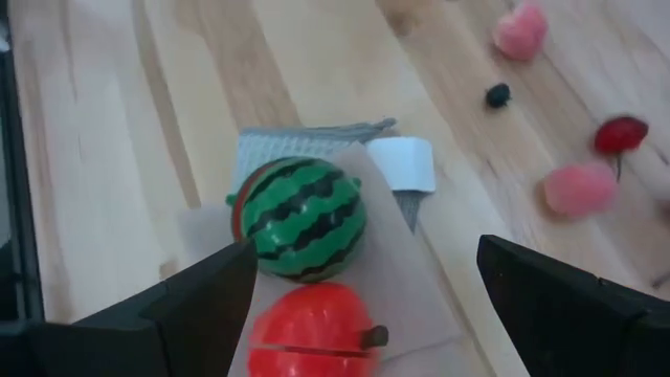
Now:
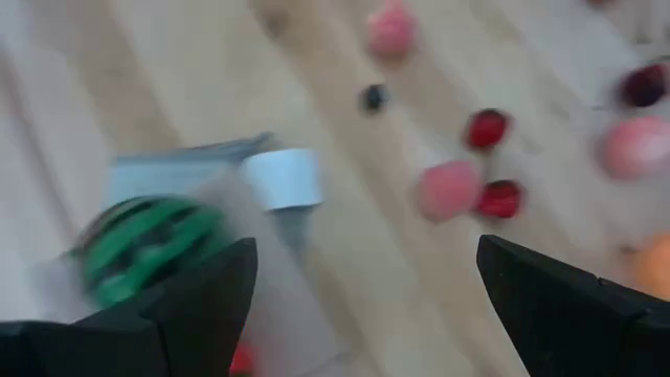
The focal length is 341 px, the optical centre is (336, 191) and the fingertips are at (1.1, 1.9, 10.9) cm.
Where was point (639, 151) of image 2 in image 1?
out of view
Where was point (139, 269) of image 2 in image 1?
[304, 216]
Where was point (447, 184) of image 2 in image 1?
[573, 187]
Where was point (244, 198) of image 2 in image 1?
[372, 174]
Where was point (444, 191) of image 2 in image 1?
[569, 193]
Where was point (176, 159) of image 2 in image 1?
[303, 135]
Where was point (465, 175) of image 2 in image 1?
[593, 179]
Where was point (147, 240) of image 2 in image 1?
[313, 190]
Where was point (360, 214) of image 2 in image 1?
[475, 206]
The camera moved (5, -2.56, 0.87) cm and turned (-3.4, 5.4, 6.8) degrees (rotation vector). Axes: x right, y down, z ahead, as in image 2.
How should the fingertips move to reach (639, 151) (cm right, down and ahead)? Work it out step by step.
In image 1: out of view, so can't triangulate
Depth by eye ~ 18.8 cm
Right of the camera ~ 16.9 cm
Down from the camera ~ -2.2 cm
From the fingertips = (right, down, depth) - fingertips = (16.9, -2.2, 18.8) - (1.1, 1.9, 10.9) = (15.8, -4.1, 7.9) cm
Between the fingers? no
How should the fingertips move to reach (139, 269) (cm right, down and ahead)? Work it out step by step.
In image 1: (304, 216)
Lens distortion: small
Without the rotation = (304, 216) rotated by (3.4, -5.4, -6.8) degrees = (273, 202)
Parallax in x = 273 - 139 = 134 px
Pixels from centre = 273 - 336 = -63 px
Depth = (focal length * move right - pixels from centre * move ahead) / parallax = (341 * 5 - (-63) * 0.87) / 134 = (1705 - (-54.81)) / 134 = 1759.81 / 134 = 13.1 cm
Right of the camera ~ -7.7 cm
Down from the camera ~ 3.1 cm
From the fingertips = (right, down, depth) - fingertips = (-7.7, 3.1, 13.1) - (1.1, 1.9, 10.9) = (-8.8, 1.2, 2.2) cm
Between the fingers? no
